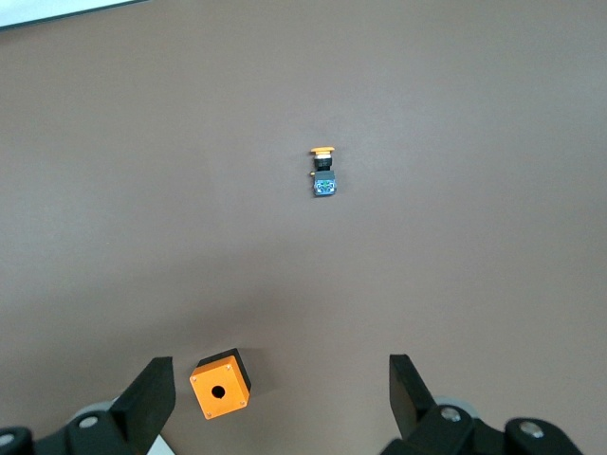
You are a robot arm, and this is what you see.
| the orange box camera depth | 59 centimeters |
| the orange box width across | 9 centimeters |
